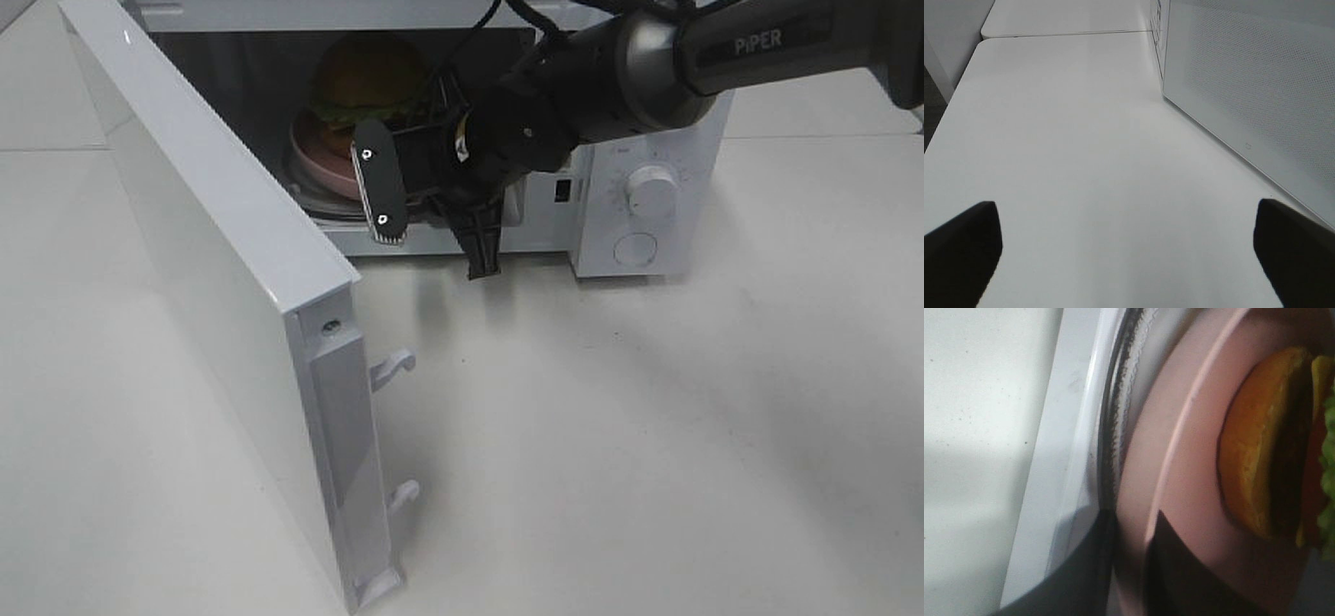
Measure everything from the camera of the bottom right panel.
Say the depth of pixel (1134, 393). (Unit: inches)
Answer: approx. 5.0 in
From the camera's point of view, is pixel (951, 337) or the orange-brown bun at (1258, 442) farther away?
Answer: the orange-brown bun at (1258, 442)
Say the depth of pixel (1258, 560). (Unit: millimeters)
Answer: approx. 189 mm
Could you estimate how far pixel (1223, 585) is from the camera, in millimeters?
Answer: approx. 74 mm
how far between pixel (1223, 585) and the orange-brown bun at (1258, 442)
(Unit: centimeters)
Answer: approx. 8.7 cm
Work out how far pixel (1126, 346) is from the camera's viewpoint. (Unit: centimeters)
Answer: approx. 12.2 cm
